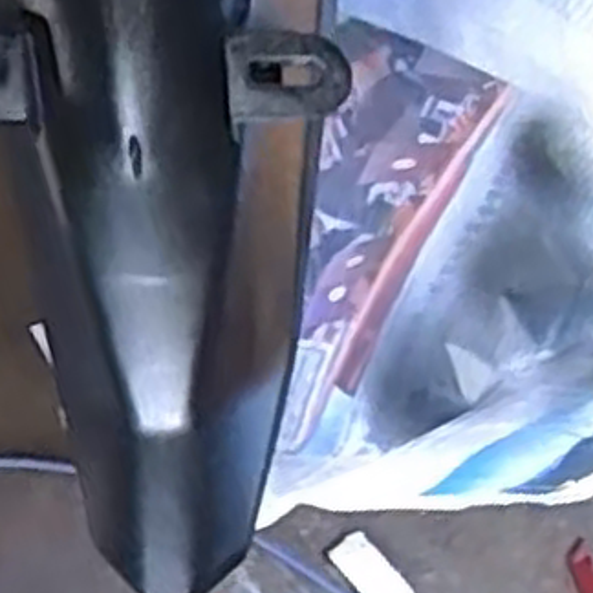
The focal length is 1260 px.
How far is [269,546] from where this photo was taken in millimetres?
1066

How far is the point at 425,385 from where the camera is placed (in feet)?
2.345

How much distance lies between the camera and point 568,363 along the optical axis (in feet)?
2.391

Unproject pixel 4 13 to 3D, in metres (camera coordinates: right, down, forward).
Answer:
(-0.108, -0.104, 0.478)

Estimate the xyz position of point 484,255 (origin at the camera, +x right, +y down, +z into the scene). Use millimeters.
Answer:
(102, -22, 686)

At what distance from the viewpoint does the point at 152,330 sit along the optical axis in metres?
0.511

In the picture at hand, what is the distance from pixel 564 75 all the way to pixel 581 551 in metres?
0.537

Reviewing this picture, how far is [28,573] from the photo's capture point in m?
1.064

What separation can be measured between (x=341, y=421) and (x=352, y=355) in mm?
39

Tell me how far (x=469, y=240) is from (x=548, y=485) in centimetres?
35.9

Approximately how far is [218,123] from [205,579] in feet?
0.665

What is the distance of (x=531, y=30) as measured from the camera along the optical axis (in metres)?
0.611

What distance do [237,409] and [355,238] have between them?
0.546ft

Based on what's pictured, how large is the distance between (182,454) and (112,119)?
142 mm

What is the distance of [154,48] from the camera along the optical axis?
1.559ft

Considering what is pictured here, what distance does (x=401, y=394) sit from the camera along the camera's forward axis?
712mm

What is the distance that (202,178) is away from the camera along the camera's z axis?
0.492 m

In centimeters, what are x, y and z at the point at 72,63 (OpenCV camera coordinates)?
(-8.4, -8.7, 48.3)
